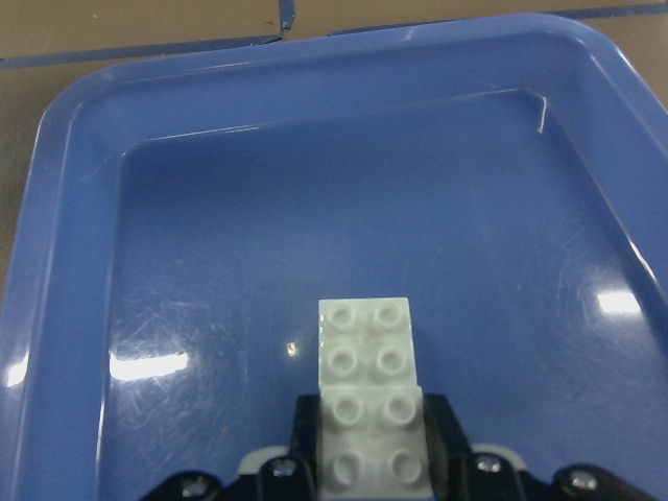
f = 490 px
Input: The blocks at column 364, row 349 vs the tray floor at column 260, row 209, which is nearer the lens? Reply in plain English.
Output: Of the blocks at column 364, row 349 and the tray floor at column 260, row 209, the lower depth value goes to the blocks.
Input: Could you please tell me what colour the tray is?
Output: The tray is blue.
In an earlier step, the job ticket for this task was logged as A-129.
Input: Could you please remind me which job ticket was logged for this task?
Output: The job ticket was logged as A-129.
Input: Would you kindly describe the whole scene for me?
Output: The view looks down into a shallow container with raised edges and rounded corners, with bright light reflections on its glossy surface. At the bottom of the view, pale pieces with round studs sit between the dark fingers of a gripper. Beyond the container's far edge is a brown surface with dark strips.
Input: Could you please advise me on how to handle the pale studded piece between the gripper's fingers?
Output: Please hold it by its flat sides with a gentle, steady grip so that it doesn't slip or come apart.
